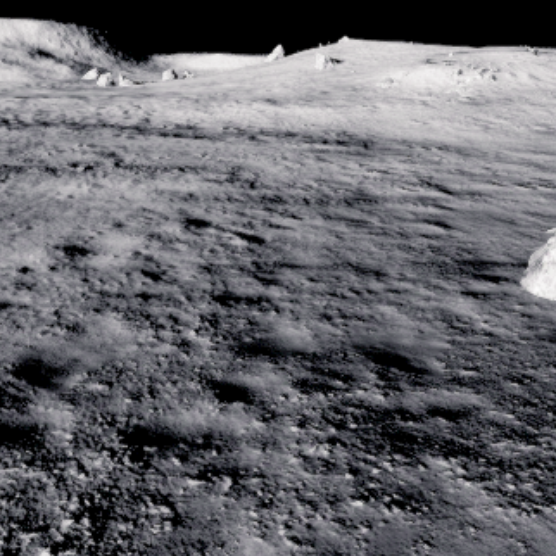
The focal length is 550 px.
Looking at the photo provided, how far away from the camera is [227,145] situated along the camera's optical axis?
30.3 m

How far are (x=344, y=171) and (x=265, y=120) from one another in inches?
911

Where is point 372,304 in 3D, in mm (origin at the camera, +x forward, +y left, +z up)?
(8796, -1533, -405)

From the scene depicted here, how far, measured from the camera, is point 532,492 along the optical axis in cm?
416

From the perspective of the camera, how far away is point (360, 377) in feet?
20.9

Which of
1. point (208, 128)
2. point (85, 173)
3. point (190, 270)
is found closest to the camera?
point (190, 270)

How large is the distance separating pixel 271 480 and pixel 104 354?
11.9 ft

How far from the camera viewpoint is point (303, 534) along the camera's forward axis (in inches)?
159

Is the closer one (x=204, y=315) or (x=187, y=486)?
(x=187, y=486)

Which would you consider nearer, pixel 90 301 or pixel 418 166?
pixel 90 301

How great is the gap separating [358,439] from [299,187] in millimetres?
14831

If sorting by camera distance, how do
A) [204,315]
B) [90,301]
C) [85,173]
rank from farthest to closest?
[85,173], [90,301], [204,315]

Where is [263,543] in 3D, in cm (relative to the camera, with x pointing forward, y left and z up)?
(401, 6, -175)

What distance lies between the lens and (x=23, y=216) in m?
15.8

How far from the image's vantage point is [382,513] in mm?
4143

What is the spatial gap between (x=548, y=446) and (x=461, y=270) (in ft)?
19.9

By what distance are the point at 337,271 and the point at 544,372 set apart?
5080 mm

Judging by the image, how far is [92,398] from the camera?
6.39 metres

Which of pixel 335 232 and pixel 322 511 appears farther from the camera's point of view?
pixel 335 232

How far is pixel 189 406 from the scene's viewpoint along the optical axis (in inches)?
237

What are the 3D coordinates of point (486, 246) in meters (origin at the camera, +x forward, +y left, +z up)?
(12.01, -4.76, 0.73)

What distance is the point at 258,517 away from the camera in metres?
4.27

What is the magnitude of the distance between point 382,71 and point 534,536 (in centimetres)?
6517
